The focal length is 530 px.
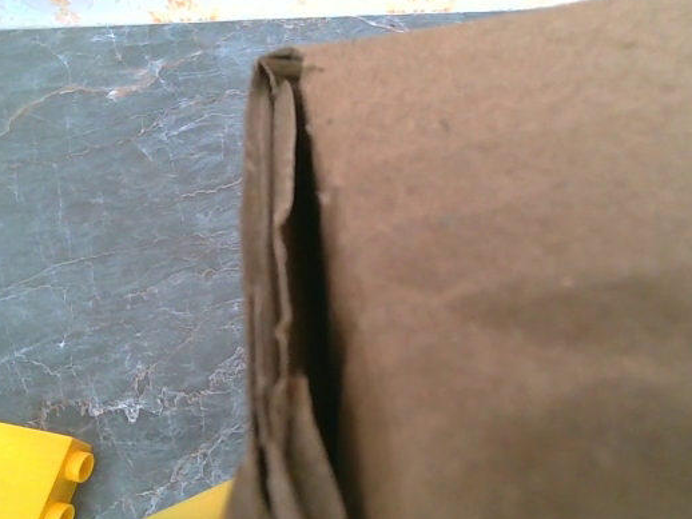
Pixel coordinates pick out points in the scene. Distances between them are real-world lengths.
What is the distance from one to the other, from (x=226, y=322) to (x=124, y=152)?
0.341 feet

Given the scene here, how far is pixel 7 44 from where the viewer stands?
288mm

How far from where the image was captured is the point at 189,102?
0.26 meters

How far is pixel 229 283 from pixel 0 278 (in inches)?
3.73

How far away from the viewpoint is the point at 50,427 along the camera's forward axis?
0.596 feet

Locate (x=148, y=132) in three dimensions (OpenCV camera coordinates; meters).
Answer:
(-0.095, -0.061, 0.254)

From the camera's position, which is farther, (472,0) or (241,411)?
(472,0)

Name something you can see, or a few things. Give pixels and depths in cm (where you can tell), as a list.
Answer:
- grey marbled table (70, 226): 22.6 cm
- box (551, 306)
- small yellow studded brick (6, 479): 15.8 cm

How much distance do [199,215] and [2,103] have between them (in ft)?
0.43

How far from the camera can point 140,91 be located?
0.881 ft

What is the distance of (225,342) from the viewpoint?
198 millimetres

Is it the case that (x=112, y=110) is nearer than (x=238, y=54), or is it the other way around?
(x=112, y=110)

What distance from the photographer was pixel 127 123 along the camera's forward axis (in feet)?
0.84

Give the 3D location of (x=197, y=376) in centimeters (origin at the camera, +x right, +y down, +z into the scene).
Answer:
(-5.5, 4.3, 19.1)

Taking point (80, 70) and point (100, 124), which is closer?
point (100, 124)

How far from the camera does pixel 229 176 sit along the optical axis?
0.787 feet

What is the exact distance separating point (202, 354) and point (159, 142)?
0.367 feet

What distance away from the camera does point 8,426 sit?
16.7 cm
